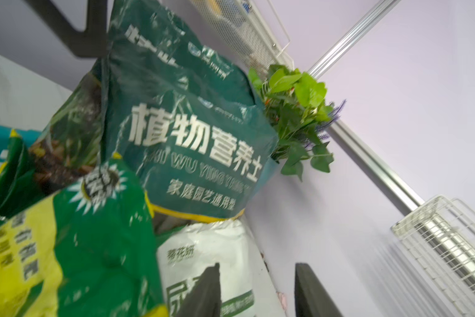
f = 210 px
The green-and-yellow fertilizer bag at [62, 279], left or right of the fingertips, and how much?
Left by 93 mm.
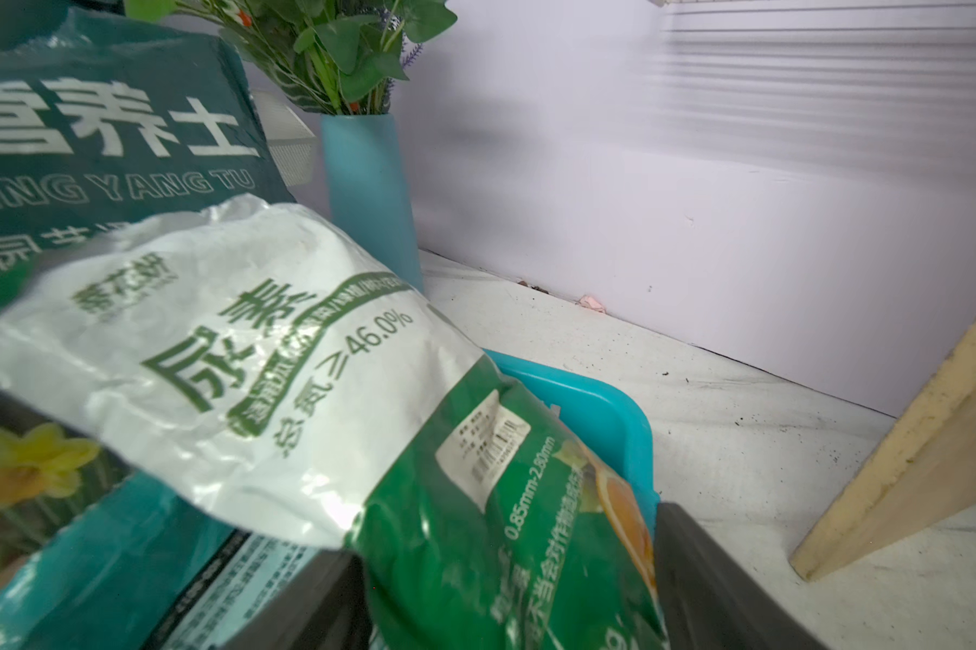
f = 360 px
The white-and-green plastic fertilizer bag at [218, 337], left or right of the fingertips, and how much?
Left by 83 mm.
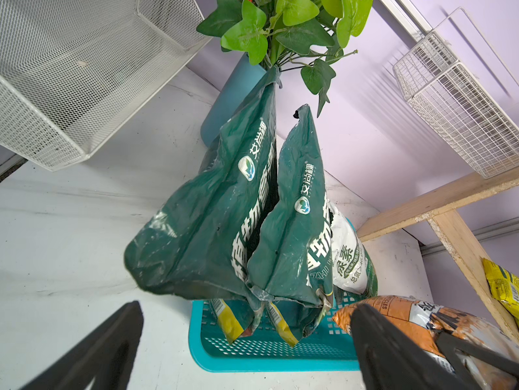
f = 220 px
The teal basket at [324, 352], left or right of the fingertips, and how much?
Right by 111 mm.
